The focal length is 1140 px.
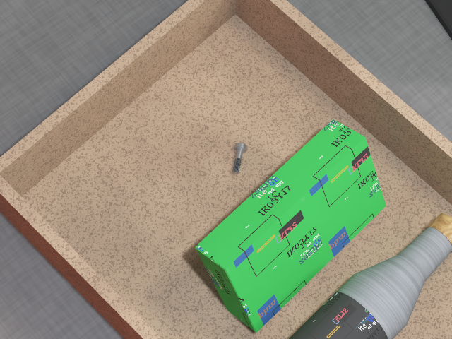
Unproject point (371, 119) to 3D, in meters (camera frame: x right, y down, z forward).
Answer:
(0.130, -0.045, 1.017)

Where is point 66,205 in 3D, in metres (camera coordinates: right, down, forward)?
(-0.141, 0.032, 1.002)

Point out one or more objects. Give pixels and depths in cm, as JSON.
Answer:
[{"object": "box", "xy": [293, 224], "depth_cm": 91.5}]

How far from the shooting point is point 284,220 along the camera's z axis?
90.5 centimetres

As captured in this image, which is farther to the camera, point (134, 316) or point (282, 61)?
point (282, 61)

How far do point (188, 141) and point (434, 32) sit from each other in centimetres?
26.2

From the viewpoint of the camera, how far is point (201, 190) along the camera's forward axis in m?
1.012

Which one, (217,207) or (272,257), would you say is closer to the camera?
(272,257)

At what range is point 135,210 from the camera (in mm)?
1003

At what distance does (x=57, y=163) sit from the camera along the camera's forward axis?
1.013 metres

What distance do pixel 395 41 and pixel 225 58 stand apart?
0.535ft

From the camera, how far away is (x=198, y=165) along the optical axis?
1021mm

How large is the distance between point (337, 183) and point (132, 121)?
0.213 m

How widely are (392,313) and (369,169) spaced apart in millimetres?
123

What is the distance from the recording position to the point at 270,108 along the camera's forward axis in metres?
1.045

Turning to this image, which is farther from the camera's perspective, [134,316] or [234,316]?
[234,316]

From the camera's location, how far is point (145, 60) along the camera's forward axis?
0.998 m

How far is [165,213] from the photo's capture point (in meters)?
1.002
